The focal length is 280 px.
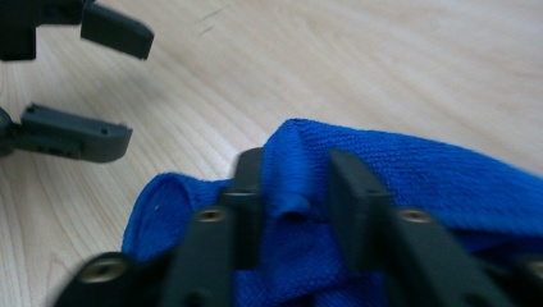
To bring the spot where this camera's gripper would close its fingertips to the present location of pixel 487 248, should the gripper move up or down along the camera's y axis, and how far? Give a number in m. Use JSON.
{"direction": "down", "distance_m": 0.024}

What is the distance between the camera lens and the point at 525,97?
0.160 meters

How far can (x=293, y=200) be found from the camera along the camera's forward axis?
0.095 m

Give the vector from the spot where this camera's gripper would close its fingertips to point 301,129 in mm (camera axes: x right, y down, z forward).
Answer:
(5, -17, 12)

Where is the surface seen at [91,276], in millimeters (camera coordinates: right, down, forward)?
(-35, 24, 54)

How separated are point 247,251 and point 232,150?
0.096 metres

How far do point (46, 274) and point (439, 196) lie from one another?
0.182m

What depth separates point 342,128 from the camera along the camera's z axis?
0.403ft

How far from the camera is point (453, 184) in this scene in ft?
0.305

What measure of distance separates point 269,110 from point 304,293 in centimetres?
12.0

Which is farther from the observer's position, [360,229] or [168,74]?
[168,74]

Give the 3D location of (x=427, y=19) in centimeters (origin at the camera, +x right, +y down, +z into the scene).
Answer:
(12.1, -10.4, 21.4)

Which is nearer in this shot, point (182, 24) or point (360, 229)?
point (360, 229)

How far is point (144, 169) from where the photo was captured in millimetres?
169

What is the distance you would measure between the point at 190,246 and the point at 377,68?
178 mm

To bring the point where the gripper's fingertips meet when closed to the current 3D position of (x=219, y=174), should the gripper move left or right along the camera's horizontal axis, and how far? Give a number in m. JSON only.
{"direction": "left", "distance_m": 0.038}

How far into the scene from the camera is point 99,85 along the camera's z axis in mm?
225

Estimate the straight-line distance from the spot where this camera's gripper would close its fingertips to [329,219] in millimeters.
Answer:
26

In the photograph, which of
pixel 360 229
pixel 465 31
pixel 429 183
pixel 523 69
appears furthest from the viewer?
pixel 465 31

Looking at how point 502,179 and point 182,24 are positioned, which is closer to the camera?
point 502,179

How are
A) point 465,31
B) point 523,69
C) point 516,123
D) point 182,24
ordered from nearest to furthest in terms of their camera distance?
point 516,123 < point 523,69 < point 465,31 < point 182,24

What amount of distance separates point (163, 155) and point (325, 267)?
12.5 cm

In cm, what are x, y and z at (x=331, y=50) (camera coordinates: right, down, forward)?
(4.5, -7.7, 20.8)

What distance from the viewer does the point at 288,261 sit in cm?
9.2

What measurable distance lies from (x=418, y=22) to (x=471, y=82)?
7.2 centimetres

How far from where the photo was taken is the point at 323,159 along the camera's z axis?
4.37 inches

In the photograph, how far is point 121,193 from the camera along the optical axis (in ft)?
0.529
